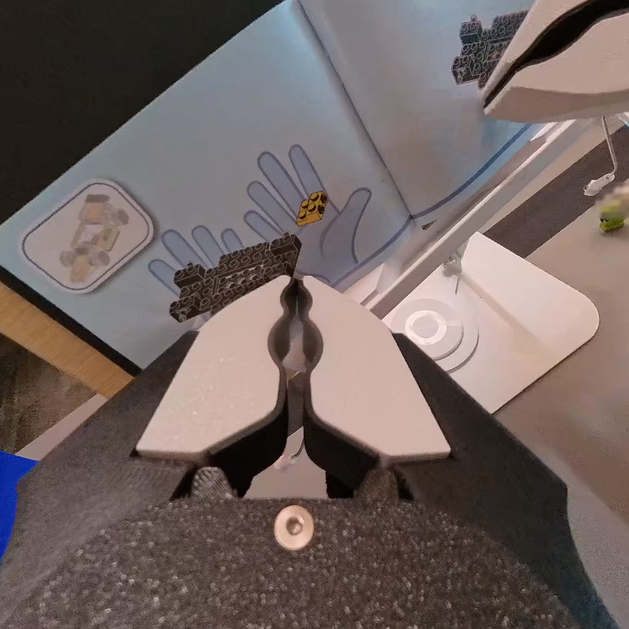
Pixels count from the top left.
Checking: how far is the table seen at (604,398) from my camera right now?
Answer:
24.8 centimeters
Depth of the point at (125,98) from the viewer?
Answer:
9.7 centimeters
Let me check the distance from the open booklet seen at (248,150) to the point at (125,98).
Answer:
4.0 centimeters
Distance from the table seen at (604,398) to the point at (239,227)?
Answer:
28.4 centimeters
Estimate the real-world distance between the point at (511,26) and the point at (96,83).
Answer:
16.3 centimeters
How far off is the open booklet seen at (248,150) from whoever took this picture?
Answer:
11.4 centimeters
Give the 3D distance separating the point at (407,326) and the point at (40,311).
Answer:
27.2 centimeters
Camera-wise, the point at (511,26) or the point at (407,326), which is closer?
Answer:
the point at (511,26)
